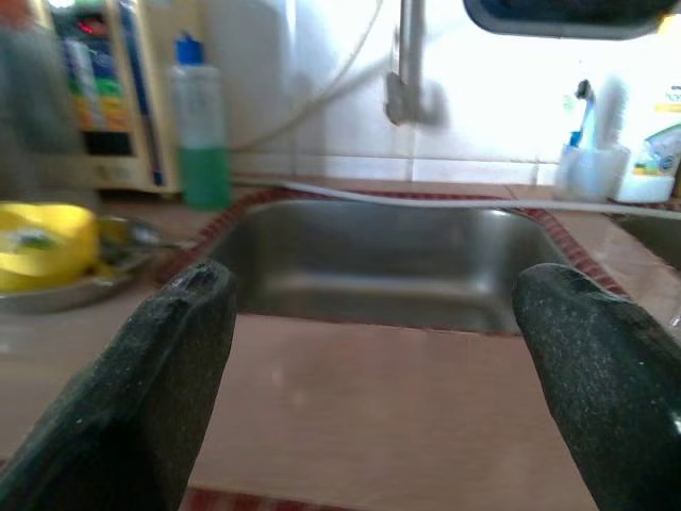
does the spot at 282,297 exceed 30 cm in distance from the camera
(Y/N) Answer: Y
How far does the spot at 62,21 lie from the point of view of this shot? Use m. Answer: Approximately 0.469 m.
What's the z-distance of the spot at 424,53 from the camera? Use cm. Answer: Roughly 60.3 cm from the viewpoint.
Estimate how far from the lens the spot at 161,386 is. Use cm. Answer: 6.2 cm from the camera.
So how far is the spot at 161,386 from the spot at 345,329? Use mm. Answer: Roughly 255 mm in a straight line.
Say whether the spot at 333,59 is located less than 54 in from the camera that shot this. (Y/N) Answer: Y
